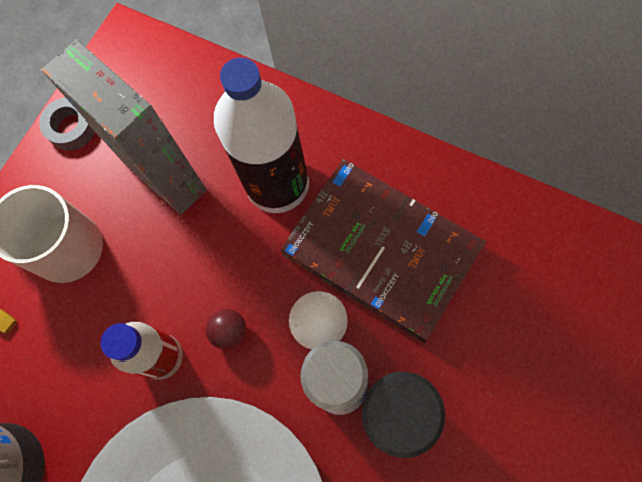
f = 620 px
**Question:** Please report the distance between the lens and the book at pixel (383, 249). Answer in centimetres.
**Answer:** 62.4

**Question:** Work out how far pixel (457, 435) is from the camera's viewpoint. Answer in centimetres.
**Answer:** 59.1

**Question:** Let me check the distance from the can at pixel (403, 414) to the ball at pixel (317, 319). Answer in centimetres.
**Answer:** 13.1

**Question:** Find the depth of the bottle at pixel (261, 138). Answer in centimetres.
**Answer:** 51.7

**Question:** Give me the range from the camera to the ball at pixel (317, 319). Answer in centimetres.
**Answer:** 57.6

